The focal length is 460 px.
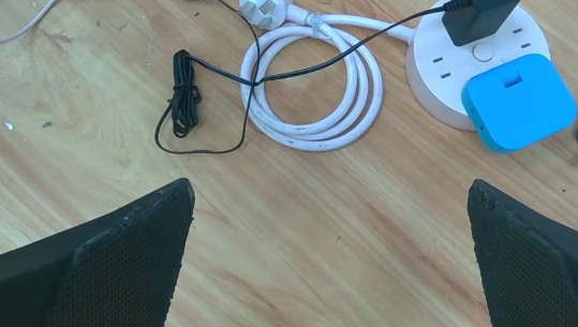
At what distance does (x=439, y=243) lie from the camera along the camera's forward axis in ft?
1.021

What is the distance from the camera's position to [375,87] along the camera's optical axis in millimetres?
330

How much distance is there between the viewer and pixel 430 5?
35.1 centimetres

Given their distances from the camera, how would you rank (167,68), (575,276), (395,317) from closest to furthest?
(575,276) → (395,317) → (167,68)

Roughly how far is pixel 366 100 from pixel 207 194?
13.0 centimetres

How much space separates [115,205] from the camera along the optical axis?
12.94 inches

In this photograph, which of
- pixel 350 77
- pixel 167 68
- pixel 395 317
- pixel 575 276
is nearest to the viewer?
pixel 575 276

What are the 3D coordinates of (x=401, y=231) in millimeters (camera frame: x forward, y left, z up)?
(315, -78, -46)

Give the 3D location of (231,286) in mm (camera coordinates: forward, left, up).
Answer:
(313, 36, -79)

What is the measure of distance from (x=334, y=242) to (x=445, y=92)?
0.419 feet

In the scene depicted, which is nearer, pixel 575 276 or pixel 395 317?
pixel 575 276

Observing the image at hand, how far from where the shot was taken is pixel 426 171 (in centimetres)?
32.2

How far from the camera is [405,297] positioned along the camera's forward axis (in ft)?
1.001

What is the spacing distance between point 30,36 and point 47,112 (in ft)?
0.204

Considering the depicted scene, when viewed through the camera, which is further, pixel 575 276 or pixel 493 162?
pixel 493 162

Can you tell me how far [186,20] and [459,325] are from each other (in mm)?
293

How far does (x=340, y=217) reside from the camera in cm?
31.9

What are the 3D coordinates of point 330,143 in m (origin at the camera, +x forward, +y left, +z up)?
(0.323, -0.030, 0.014)

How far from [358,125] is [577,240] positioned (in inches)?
9.46

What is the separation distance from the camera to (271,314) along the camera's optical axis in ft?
1.010

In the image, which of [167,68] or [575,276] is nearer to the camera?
[575,276]

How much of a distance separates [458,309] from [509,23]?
0.205 metres

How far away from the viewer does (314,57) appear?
34.5 centimetres
